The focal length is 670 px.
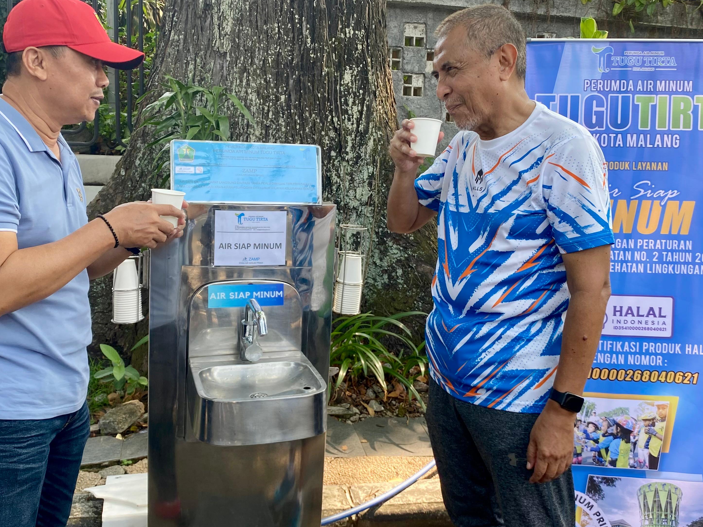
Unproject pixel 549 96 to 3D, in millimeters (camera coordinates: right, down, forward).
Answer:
(749, -633, 2527)

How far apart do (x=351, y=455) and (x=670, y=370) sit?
1.55m

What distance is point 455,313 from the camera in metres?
1.90

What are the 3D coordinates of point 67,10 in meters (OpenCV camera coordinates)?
(-0.70, -0.63, 1.64)

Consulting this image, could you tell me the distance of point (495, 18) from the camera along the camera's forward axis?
71.0 inches

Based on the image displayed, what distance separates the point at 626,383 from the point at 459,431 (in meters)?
0.89

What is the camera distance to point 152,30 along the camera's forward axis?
24.3 ft

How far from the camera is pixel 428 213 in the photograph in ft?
7.63

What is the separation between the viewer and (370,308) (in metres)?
4.28

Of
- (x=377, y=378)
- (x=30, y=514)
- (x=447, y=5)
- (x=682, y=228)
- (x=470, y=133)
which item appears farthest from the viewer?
(x=447, y=5)

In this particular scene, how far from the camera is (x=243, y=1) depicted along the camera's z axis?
388 centimetres

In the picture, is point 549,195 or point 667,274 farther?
point 667,274

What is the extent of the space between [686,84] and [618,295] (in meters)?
0.81

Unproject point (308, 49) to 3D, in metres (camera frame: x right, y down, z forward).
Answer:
(-0.26, -1.29, 3.99)

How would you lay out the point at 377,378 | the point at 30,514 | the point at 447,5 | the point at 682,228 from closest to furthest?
the point at 30,514 → the point at 682,228 → the point at 377,378 → the point at 447,5

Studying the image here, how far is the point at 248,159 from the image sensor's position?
2073mm

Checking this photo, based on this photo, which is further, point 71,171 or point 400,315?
point 400,315

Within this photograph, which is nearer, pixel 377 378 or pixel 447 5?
pixel 377 378

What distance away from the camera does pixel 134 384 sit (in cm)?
375

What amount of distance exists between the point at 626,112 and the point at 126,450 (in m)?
2.70

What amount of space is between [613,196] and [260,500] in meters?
1.69

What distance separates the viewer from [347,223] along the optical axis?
405 cm

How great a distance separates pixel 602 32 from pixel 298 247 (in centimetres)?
178
